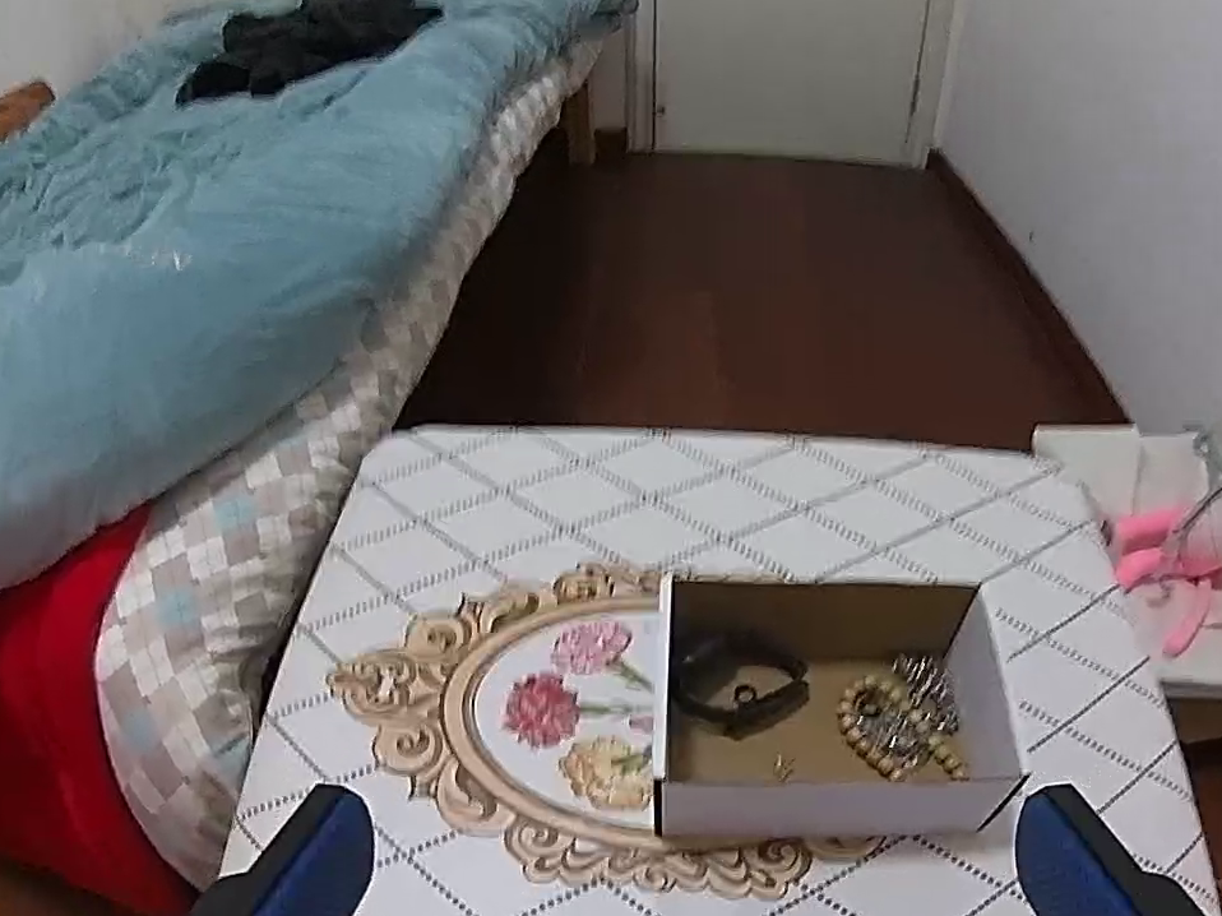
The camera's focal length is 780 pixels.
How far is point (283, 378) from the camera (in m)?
0.546
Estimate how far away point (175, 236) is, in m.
0.486
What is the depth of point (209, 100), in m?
1.116
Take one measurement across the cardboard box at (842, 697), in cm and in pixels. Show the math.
Physical span ≈ 13.6 cm
Endpoints: (839, 836), (846, 582)
Span in pixels = sqrt((846 - 839)^2 + (836 - 582)^2) = 254 px
